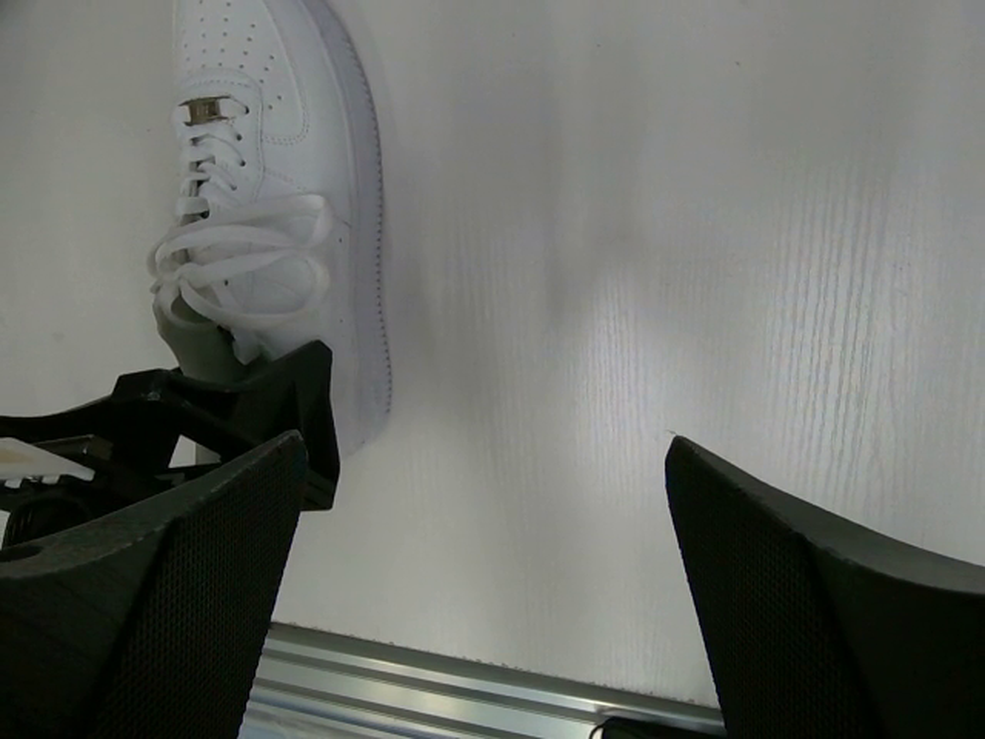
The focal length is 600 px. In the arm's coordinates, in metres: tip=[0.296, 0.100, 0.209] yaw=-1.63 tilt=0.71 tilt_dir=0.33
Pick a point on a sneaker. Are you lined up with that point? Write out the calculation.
Sneaker: pixel (265, 268)
Going straight down, the gripper lands at: (600, 327)
Gap right in the image ≈ -0.146 m
Gap up in the image ≈ 0.032 m
Image right, in the arm's axes = (cos(yaw), sin(yaw)) = (cos(-1.63), sin(-1.63)) = (-0.059, -0.998)
Image up, in the arm's axes = (-sin(yaw), cos(yaw)) = (0.998, -0.059)
Move = gap right × image right + gap up × image up = -0.146 × (-0.059, -0.998) + 0.032 × (0.998, -0.059) = (0.041, 0.144) m
Target = tip + move = (0.296, 0.100) + (0.041, 0.144) = (0.337, 0.244) m
Distance to move = √(0.041² + 0.144²) = 0.150 m
Lined up (within 0.02 m)? 0.150 ≥ 0.02, so no
